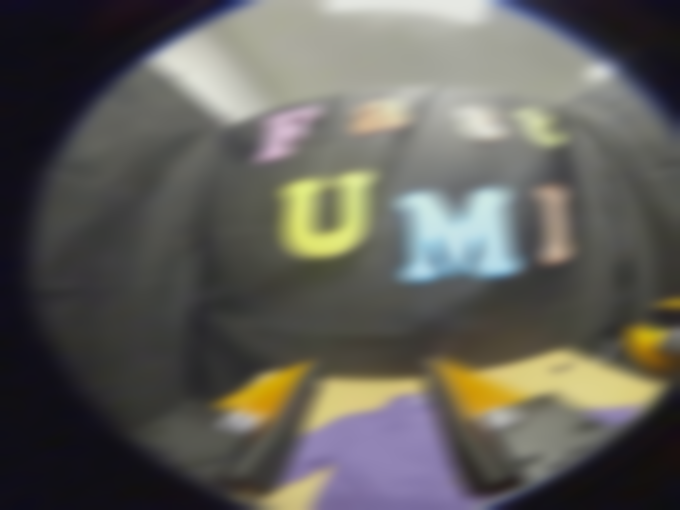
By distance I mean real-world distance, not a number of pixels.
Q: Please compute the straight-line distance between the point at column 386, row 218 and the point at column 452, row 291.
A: roughly 362 millimeters
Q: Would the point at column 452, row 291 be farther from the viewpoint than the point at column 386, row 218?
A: no
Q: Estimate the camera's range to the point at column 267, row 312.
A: roughly 845 millimeters
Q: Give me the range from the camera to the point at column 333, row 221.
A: roughly 841 millimeters
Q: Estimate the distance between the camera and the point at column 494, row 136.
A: roughly 673 millimeters
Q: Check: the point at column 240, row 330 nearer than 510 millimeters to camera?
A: no
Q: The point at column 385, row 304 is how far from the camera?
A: roughly 721 millimeters
